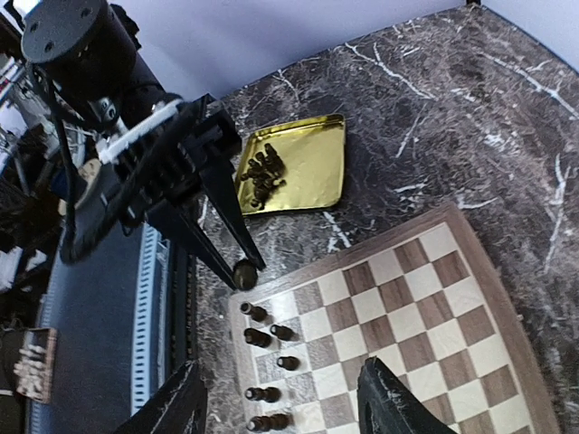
Compare the depth of the surface at 197,348 and the surface at 281,132. Which is farther?
(1) the surface at 281,132
(2) the surface at 197,348
(1) the surface at 281,132
Compare the depth of the surface at 307,251 and the surface at 536,281. Which is farther?
(1) the surface at 307,251
(2) the surface at 536,281
(1) the surface at 307,251
Compare the depth of the surface at 349,185 and the surface at 263,382. Which is farther?
(1) the surface at 349,185
(2) the surface at 263,382
(1) the surface at 349,185
What depth would a depth sensor at the camera report for the surface at 348,377?
(1) 48.6 centimetres
(2) 7.6 centimetres
(3) 26.2 centimetres
(4) 14.1 centimetres
(3) 26.2 centimetres
Give an estimate of the distance between the surface at 348,377 and the surface at 307,251.
(1) 7.9 centimetres
(2) 16.5 centimetres
(2) 16.5 centimetres
what is distance between the surface at 197,348 and the surface at 349,185
(1) 29.6 centimetres
(2) 17.8 centimetres
(1) 29.6 centimetres
